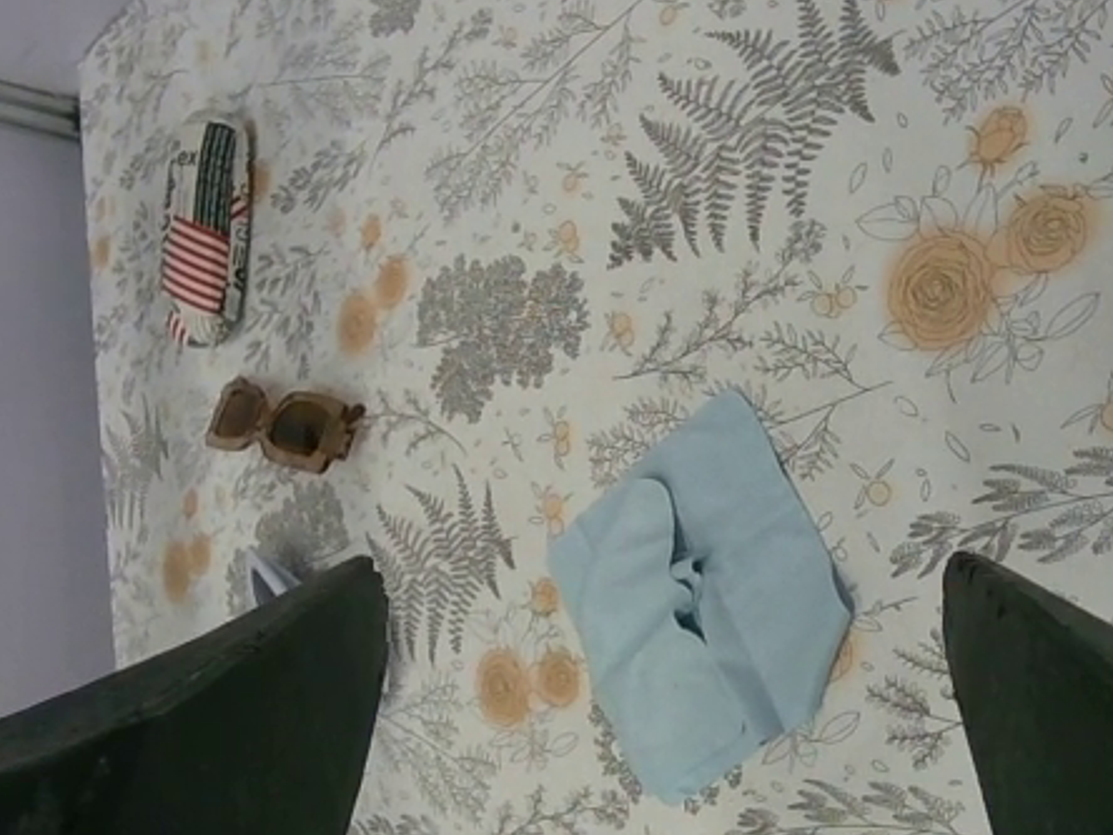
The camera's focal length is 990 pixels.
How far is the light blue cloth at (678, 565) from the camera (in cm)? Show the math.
Physical span ≈ 13.0 cm
Edges: (629, 472), (771, 738)
Apparent span = √((771 − 629)² + (738 − 472)²) = 302 px
Depth = focal length × physical span ÷ apparent span = 990 × 13.0 ÷ 302 = 42.6 cm
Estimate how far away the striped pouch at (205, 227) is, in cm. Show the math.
Physical span ≈ 15.0 cm
Edges: (201, 345), (209, 117)
Apparent span = √((209 − 201)² + (345 − 117)²) = 228 px
Depth = focal length × physical span ÷ apparent span = 990 × 15.0 ÷ 228 = 65.1 cm
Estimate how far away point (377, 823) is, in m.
0.557
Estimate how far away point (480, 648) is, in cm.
50.6
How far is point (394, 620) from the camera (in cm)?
55.2
